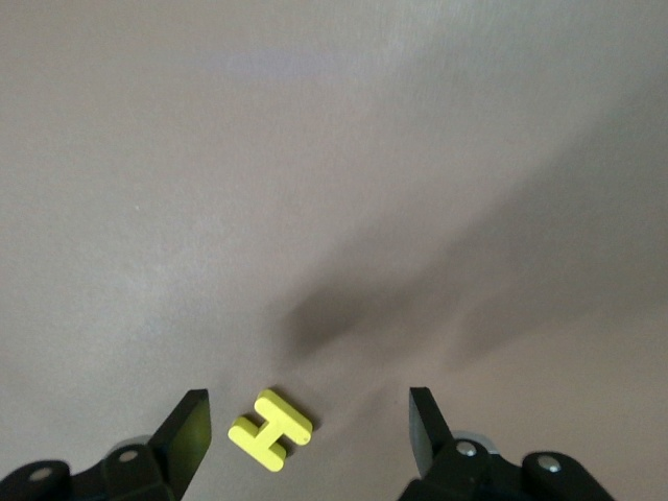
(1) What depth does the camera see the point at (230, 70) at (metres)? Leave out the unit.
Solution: 0.169
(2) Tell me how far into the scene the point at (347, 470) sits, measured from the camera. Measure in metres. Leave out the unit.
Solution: 0.202
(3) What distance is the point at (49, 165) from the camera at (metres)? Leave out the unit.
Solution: 0.182
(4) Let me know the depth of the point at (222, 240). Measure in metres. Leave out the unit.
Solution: 0.184
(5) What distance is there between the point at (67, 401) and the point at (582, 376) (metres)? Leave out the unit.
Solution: 0.253
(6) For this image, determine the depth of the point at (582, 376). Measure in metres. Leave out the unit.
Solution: 0.185
